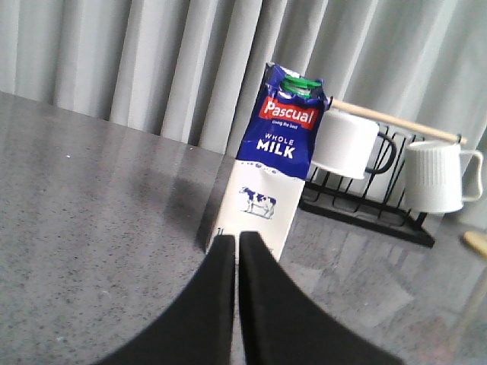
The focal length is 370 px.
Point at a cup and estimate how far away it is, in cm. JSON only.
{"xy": [431, 163], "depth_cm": 56.6}
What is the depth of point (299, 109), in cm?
34.9
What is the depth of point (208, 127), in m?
0.783
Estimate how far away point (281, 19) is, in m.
0.716
